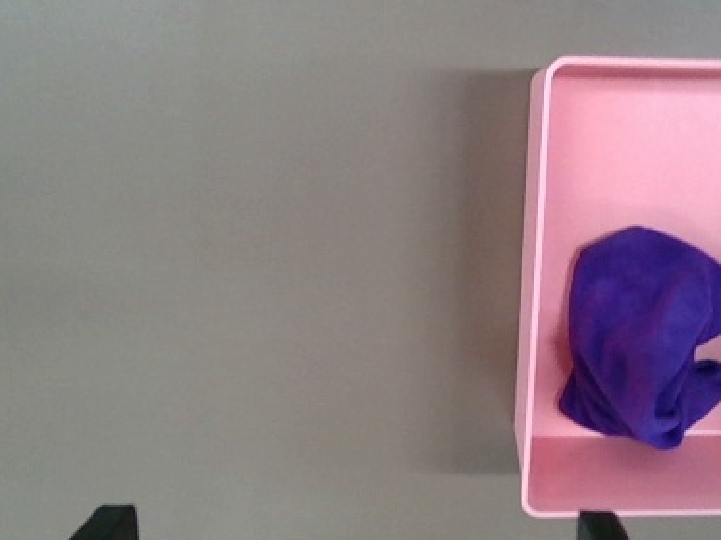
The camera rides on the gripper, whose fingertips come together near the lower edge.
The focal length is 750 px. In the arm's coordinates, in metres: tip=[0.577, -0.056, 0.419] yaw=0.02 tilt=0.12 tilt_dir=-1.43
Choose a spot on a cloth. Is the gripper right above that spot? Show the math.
Cloth: at (646, 336)
Where the gripper would land: (387, 202)
Error right in the picture ≈ 0.189 m
Error up in the picture ≈ -0.092 m
Picture right, in the arm's axes = (cos(yaw), sin(yaw)) = (cos(0.02), sin(0.02)) = (1.000, 0.020)
Picture up, in the arm's axes = (-sin(yaw), cos(yaw)) = (-0.020, 1.000)
Move = error right * picture right + error up * picture up = 0.189 * (1.000, 0.020) + (-0.092) * (-0.020, 1.000) = (0.191, -0.088) m
Goal = tip + move = (0.577, -0.056) + (0.191, -0.088) = (0.768, -0.144) m
Distance to move = sqrt(0.191^2 + (-0.088)^2) = 0.210 m
Lined up (within 0.02 m)? 0.210 >= 0.02, so no
